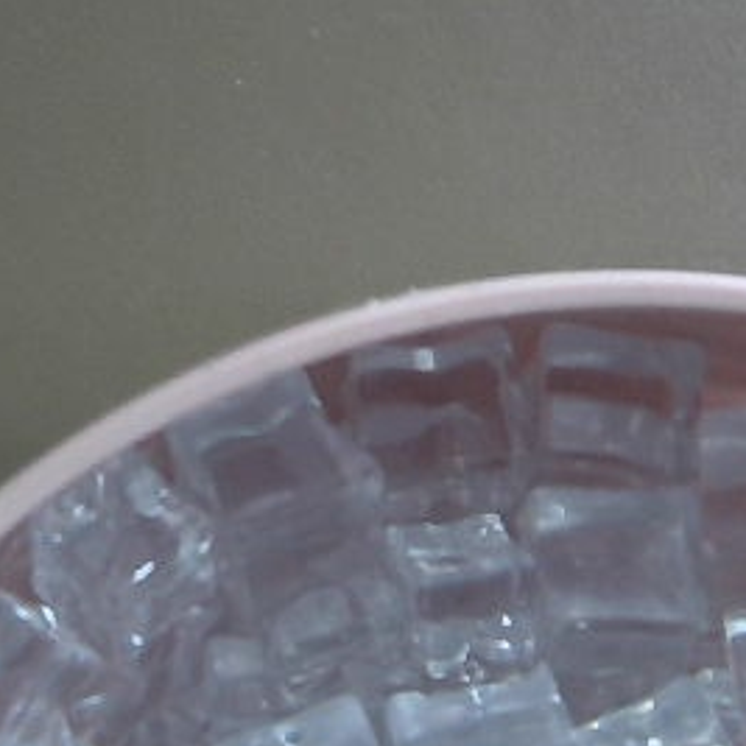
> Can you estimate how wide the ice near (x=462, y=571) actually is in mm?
approximately 17 millimeters
